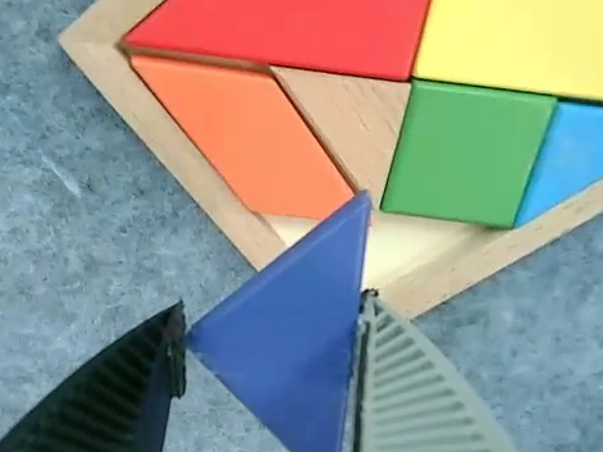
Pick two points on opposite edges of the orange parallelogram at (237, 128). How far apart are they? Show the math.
Physical span ≈ 2.6 cm
Endpoints: (204, 155), (284, 93)
Span in the image = √((284 - 204)² + (155 - 93)²) = 101 px
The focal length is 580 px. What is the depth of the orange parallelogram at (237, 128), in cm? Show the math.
Depth = focal length · physical span / span in the image = 580 · 2.6 / 101 = 14.9 cm
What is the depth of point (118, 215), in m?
0.167
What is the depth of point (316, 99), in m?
0.142
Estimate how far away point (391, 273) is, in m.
0.172
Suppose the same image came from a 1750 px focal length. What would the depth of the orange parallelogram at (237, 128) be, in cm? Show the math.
Depth = focal length · physical span / span in the image = 1750 · 2.6 / 101 = 45.0 cm
